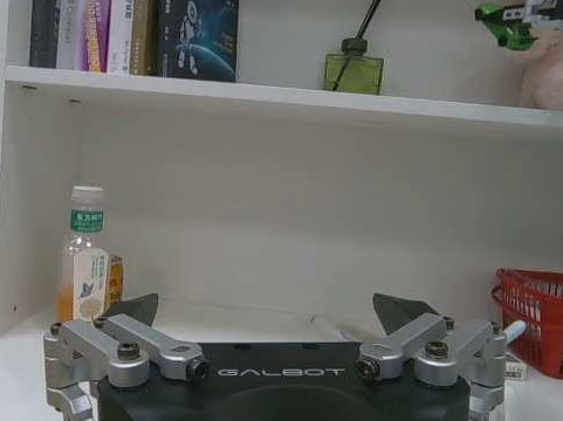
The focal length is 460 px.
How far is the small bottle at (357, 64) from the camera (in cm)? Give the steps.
Real size: about 8.7 cm
Edge pixels: (326, 62), (383, 67)
Size in pixels = sqrt((383 - 326)^2 + (67 - 62)^2) = 57 px
Depth = focal length * real size / size in pixels = 460 * 8.7 / 57 = 70.2 cm
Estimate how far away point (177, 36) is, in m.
0.585
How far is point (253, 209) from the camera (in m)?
0.775
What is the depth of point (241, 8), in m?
0.745
